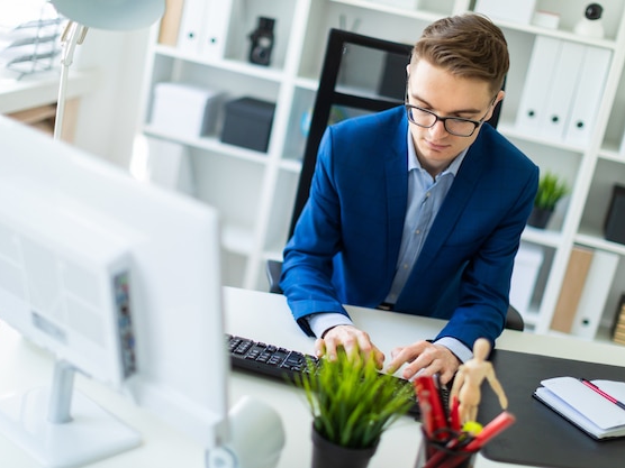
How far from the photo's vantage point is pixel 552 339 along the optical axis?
1.75 meters

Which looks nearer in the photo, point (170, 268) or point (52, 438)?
point (170, 268)

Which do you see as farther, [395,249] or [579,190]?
[579,190]

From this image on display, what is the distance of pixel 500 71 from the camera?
161cm

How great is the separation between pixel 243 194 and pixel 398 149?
6.17 ft

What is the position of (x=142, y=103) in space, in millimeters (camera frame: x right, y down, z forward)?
(-660, -505, 3298)

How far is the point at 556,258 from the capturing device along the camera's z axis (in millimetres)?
3137

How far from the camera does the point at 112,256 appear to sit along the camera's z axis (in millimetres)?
919

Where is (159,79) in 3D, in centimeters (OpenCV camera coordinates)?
(-60, -61, 333)

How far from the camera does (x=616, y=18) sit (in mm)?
3157

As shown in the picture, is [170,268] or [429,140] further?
[429,140]

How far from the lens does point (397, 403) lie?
105 cm

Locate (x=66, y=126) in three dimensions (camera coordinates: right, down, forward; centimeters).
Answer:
(-92, -41, 320)

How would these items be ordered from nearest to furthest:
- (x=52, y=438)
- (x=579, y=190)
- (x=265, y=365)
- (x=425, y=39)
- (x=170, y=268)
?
(x=170, y=268) → (x=52, y=438) → (x=265, y=365) → (x=425, y=39) → (x=579, y=190)

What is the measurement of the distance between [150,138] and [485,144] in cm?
184

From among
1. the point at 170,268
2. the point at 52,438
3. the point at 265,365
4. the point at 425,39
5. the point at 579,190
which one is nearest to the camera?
the point at 170,268

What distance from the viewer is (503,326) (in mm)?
1725

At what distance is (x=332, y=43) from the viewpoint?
2022mm

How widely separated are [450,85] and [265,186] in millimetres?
1780

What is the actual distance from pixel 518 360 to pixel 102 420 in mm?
791

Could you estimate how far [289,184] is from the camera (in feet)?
11.3

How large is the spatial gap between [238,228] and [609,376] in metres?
2.17

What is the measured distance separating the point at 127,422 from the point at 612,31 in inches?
103
